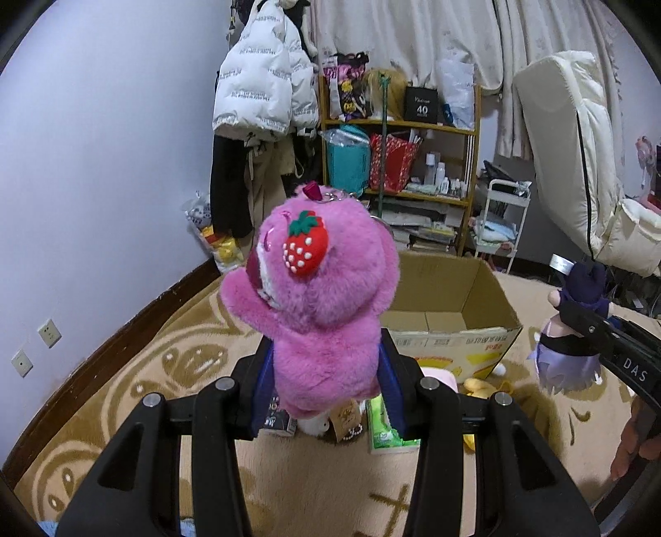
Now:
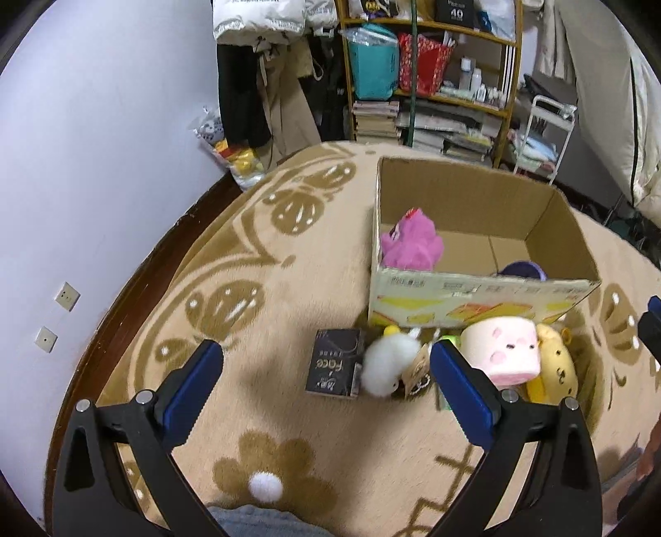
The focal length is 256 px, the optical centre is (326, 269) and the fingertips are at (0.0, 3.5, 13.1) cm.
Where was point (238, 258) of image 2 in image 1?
[211, 327]
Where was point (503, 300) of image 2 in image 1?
[419, 354]
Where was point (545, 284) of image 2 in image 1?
[453, 335]
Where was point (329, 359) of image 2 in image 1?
[272, 403]
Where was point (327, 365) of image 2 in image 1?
[270, 407]
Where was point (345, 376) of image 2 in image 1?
[283, 415]
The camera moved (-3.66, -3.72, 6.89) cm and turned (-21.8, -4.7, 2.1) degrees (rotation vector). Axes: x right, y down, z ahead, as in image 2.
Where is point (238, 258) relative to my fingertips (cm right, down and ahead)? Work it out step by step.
Match in image 1: (211, 327)
Lens distortion: too large to triangulate
Estimated depth ≈ 35.3 cm
Right of the camera ≈ -12.7 cm
Down from the camera ≈ -1.6 cm
Offset = (right, down, depth) - fingertips = (-12.7, -1.6, 35.3) - (0.0, 3.5, 13.1) = (-12.7, -5.1, 22.2) cm
Between the fingers? no
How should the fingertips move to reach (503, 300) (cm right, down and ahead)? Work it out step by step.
Match in image 1: (419, 354)
Lens distortion: too large to triangulate
Estimated depth ≈ 18.4 cm
Right of the camera ≈ 15.6 cm
Down from the camera ≈ 2.8 cm
Offset = (right, down, depth) - fingertips = (15.6, 2.8, 18.4) - (0.0, 3.5, 13.1) = (15.6, -0.7, 5.3) cm
Between the fingers? no
